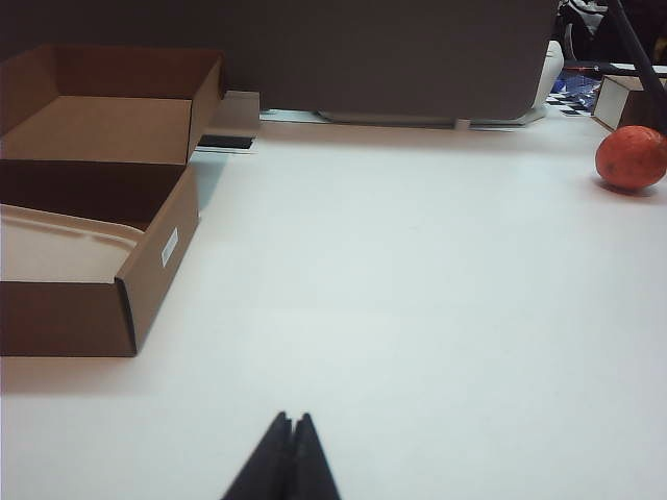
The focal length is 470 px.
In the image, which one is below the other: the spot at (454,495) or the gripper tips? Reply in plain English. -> In the image, the spot at (454,495) is below the gripper tips.
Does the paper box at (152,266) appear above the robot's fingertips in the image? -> Yes.
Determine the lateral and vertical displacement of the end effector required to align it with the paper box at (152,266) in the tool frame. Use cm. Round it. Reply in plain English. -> To center the paper box at (152,266) on the tool axis, the gripper moves 13 cm to the left and 10 cm down.
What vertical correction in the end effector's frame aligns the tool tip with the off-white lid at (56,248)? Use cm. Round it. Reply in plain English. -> The TCP, moving up or down in the gripper's own frame to center on the off-white lid at (56,248), needs to go 11 cm down.
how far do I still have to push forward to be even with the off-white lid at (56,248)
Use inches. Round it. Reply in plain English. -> Moving straight along its axis, the tool tip reaches the level of the off-white lid at (56,248) after 10 in.
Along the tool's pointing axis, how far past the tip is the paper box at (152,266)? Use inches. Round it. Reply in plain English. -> Measured along the approach axis, the fingertips are short of the paper box at (152,266) by 8 in.
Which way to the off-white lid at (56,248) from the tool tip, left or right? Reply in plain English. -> With respect to the fingers, the off-white lid at (56,248) is located on the left.
